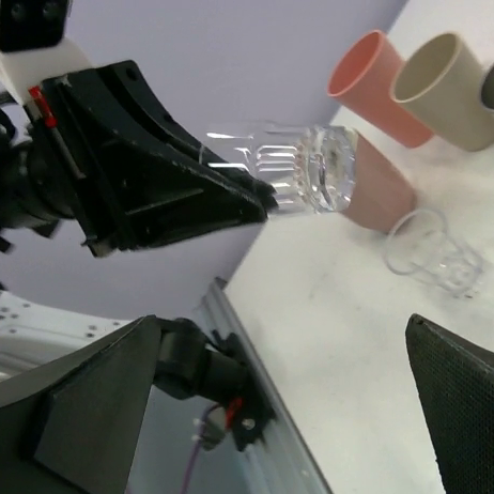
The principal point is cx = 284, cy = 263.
> Tell me the coordinates of the salmon-pink tumbler in the camera's frame of reference, where the axes are x forward, y left, z up, in centimeters.
[44.7, -8.0, 19.3]
> Assuming camera axes x forward, y left, z up, what's the position vector of the tan cup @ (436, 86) with respect to the gripper fingertips, in centimeters?
[22.3, -13.7, 17.6]
